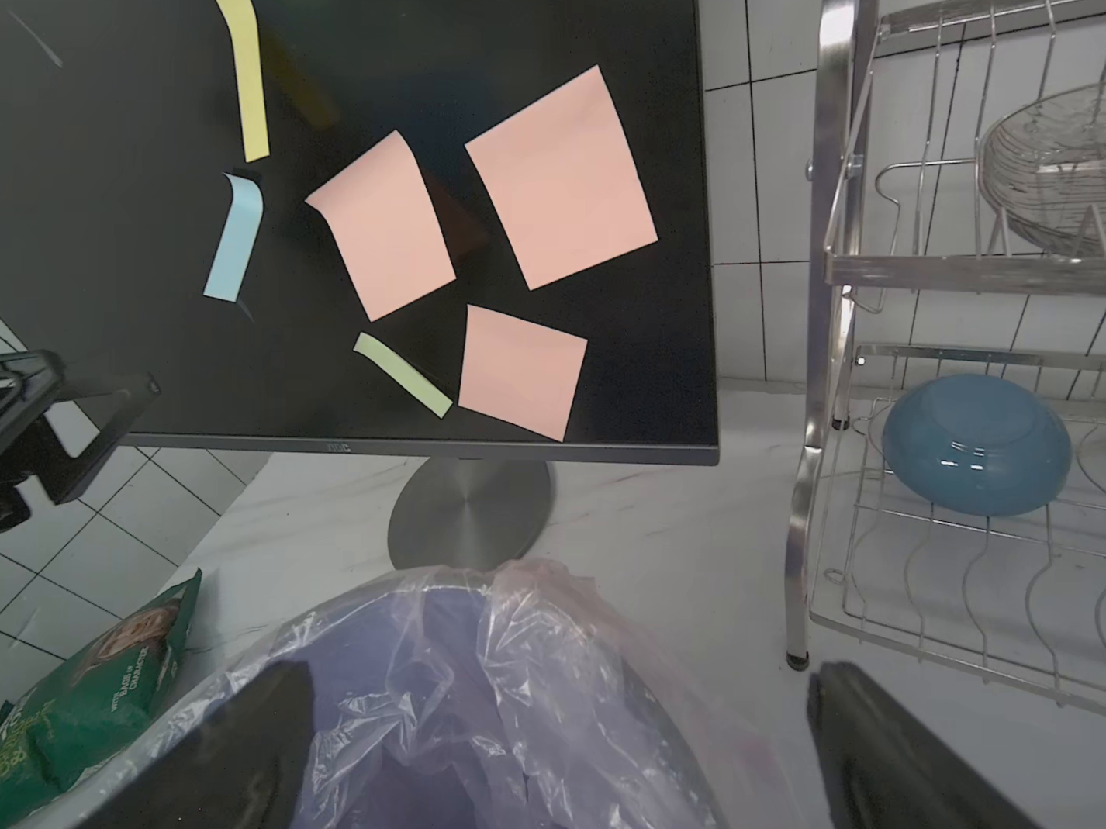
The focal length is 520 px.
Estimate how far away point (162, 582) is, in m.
0.756
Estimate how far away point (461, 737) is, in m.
0.263
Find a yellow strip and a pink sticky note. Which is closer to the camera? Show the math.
Yellow strip: at (369, 344), depth ~ 36.5 cm
Pink sticky note: at (555, 164), depth ~ 26.2 cm
Depths: 26.2 < 36.5
Closer: pink sticky note
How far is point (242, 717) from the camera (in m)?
0.074
